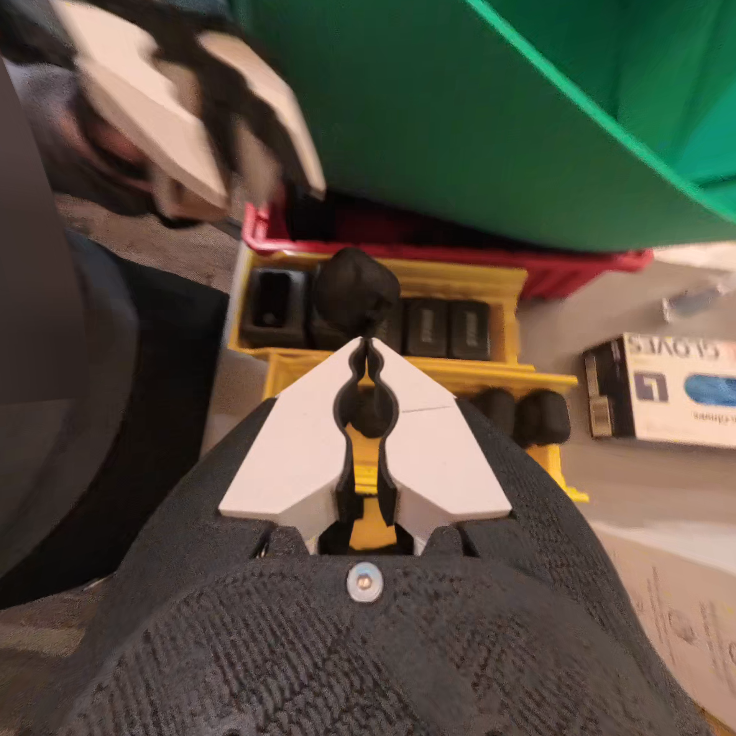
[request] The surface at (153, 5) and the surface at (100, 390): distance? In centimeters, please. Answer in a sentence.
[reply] As the crow flies, the surface at (153, 5) to the surface at (100, 390) is 24.5 centimeters.
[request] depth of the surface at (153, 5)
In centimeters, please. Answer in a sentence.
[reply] From the lens, the surface at (153, 5) is about 13.5 centimeters away.
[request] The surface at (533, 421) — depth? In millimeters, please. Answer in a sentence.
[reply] The surface at (533, 421) has a depth from the camera of 289 millimeters.
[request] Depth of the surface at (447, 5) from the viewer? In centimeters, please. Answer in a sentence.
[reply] In this image, the depth of the surface at (447, 5) is roughly 12.3 centimeters.
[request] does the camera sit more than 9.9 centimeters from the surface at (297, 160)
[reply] yes
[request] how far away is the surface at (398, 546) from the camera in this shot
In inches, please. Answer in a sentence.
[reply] Measured from the camera, the surface at (398, 546) is 11.9 inches away.
